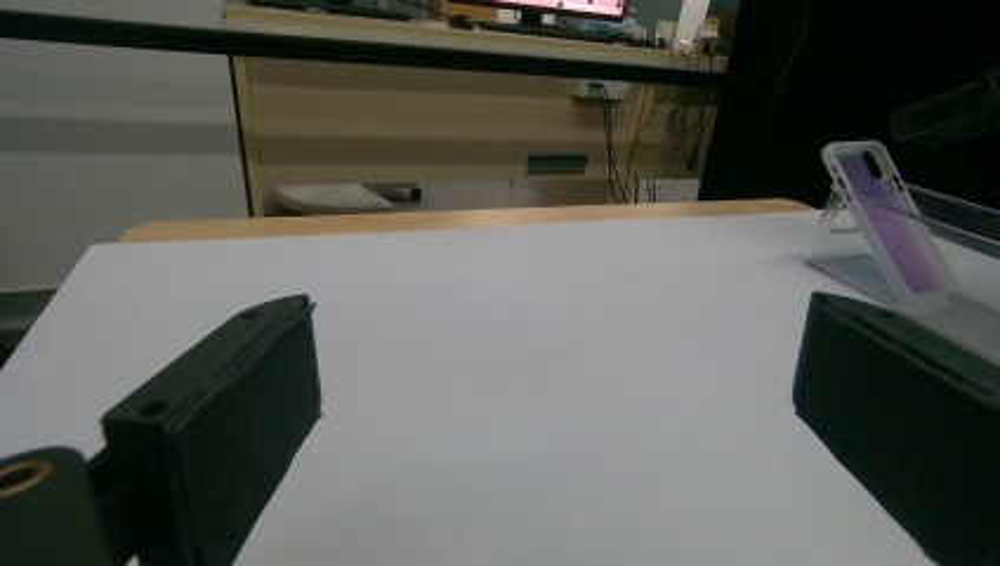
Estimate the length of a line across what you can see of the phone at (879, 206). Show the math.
Real span ≈ 15.3 cm
Endpoints: (846, 143), (933, 306)
Apparent span = √((933 − 846)² + (306 − 143)²) = 185 px
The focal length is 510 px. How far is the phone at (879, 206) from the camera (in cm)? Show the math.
Depth = focal length × real span / apparent span = 510 × 15.3 / 185 = 42.2 cm
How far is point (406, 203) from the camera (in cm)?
217.3
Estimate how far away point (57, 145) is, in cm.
111.1
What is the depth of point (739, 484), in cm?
22.2
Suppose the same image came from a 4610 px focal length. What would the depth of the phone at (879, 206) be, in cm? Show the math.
Depth = focal length × real span / apparent span = 4610 × 15.3 / 185 = 381.3 cm
